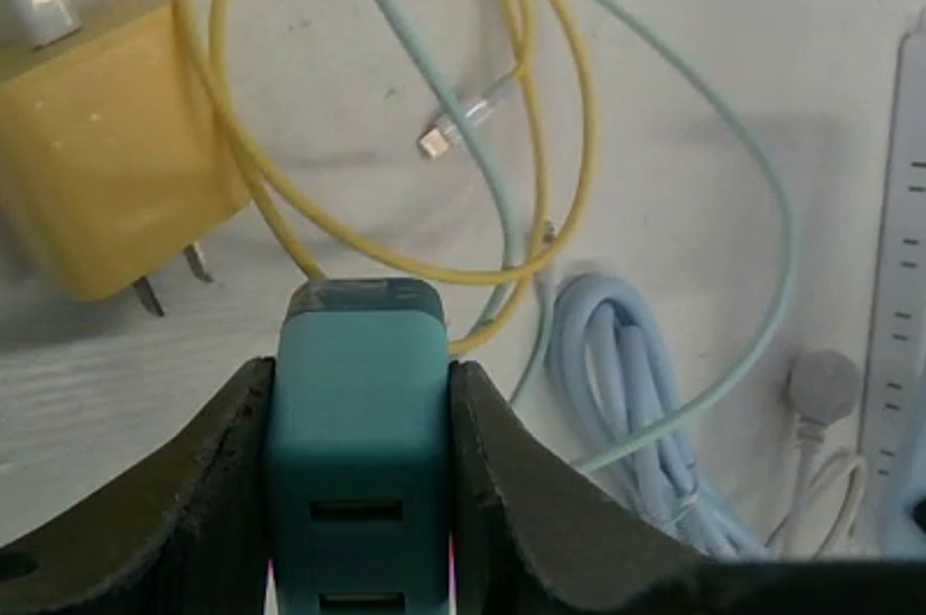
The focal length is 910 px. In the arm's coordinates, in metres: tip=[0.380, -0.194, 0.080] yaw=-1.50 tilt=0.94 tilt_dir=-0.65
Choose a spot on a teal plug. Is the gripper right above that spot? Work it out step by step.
Teal plug: pixel (357, 458)
Going straight down, the gripper lands at: (170, 289)
Error right in the picture ~ -0.019 m (measured in the arm's xy plane; from this camera angle, the point appears right of the landing spot)
Error up in the picture ~ -0.002 m
Picture right, in the arm's axes = (cos(yaw), sin(yaw)) = (cos(-1.50), sin(-1.50)) = (0.071, -0.997)
Picture up, in the arm's axes = (-sin(yaw), cos(yaw)) = (0.997, 0.071)
Move = error right * picture right + error up * picture up = -0.019 * (0.071, -0.997) + (-0.002) * (0.997, 0.071) = (-0.003, 0.019) m
New position = tip + move = (0.380, -0.194) + (-0.003, 0.019) = (0.377, -0.175) m
Length of the move = sqrt((-0.003)**2 + 0.019**2) = 0.019 m
Lined up (within 0.02 m)? 0.019 < 0.02, so yes
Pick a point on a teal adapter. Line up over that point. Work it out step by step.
Teal adapter: pixel (357, 516)
Going straight down, the gripper lands at: (170, 289)
Error right in the picture ~ -0.018 m (measured in the arm's xy plane; from this camera angle, the point appears right of the landing spot)
Error up in the picture ~ -0.012 m
Picture right, in the arm's axes = (cos(yaw), sin(yaw)) = (cos(-1.50), sin(-1.50)) = (0.071, -0.997)
Picture up, in the arm's axes = (-sin(yaw), cos(yaw)) = (0.997, 0.071)
Move = error right * picture right + error up * picture up = -0.018 * (0.071, -0.997) + (-0.012) * (0.997, 0.071) = (-0.013, 0.017) m
New position = tip + move = (0.380, -0.194) + (-0.013, 0.017) = (0.367, -0.177) m
Length of the move = sqrt((-0.013)**2 + 0.017**2) = 0.021 m
Already lined up (within 0.02 m)? 0.021 >= 0.02, so no
